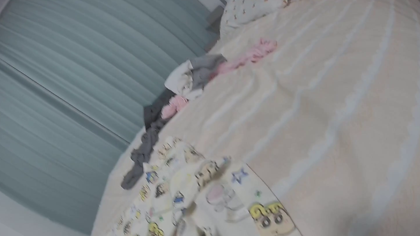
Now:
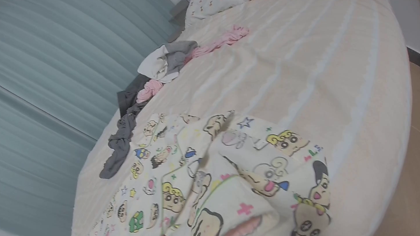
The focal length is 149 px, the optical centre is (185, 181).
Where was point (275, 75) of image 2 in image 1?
[290, 111]
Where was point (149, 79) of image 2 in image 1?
[174, 94]
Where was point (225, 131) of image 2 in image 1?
[217, 181]
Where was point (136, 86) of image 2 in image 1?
[162, 100]
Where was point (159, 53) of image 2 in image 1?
[184, 69]
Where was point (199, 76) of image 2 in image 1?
[217, 98]
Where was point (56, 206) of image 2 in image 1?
[87, 199]
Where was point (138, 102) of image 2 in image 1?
[162, 117]
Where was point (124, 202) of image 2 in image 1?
[131, 220]
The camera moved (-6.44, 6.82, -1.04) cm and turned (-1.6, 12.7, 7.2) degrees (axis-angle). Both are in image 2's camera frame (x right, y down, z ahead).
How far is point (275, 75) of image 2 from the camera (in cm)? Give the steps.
Match in image 1: (290, 111)
Lens distortion: too large to triangulate
Estimated depth ≈ 19.9 cm
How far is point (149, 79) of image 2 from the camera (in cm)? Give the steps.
Match in image 1: (174, 94)
Lens distortion: too large to triangulate
Estimated depth ≈ 57.3 cm
